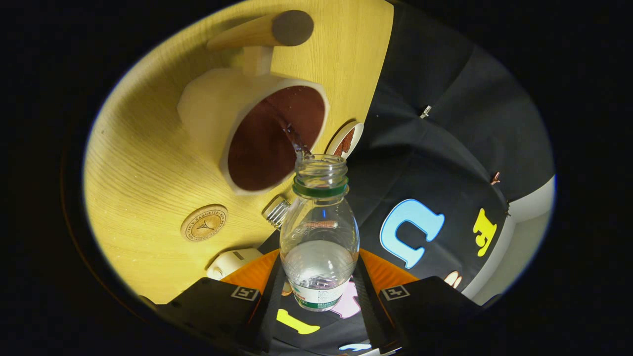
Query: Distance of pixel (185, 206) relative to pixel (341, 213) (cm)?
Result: About 20.1 cm, straight-line.
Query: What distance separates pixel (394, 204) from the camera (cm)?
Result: I'd say 64.1 cm.
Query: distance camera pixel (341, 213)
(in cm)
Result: About 10.0 cm.
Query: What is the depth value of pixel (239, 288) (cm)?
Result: I'd estimate 6.5 cm.
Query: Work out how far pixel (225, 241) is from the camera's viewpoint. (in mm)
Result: Roughly 299 mm from the viewpoint.
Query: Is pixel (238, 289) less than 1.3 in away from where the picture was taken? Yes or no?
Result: no
